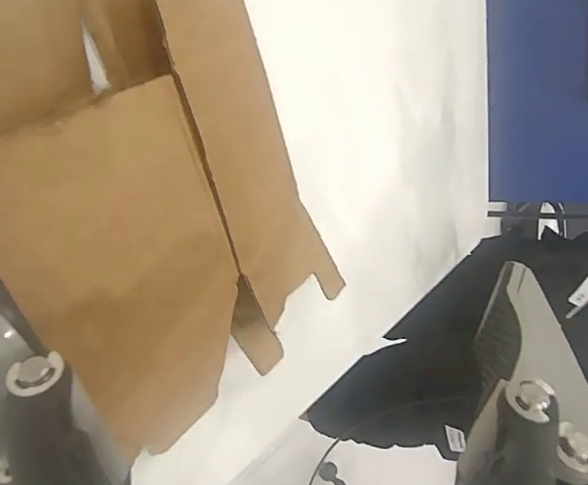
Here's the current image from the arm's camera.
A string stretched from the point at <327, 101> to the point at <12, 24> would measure 182 mm.
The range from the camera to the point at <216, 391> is 199 mm.
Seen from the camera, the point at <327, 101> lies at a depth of 278 mm.
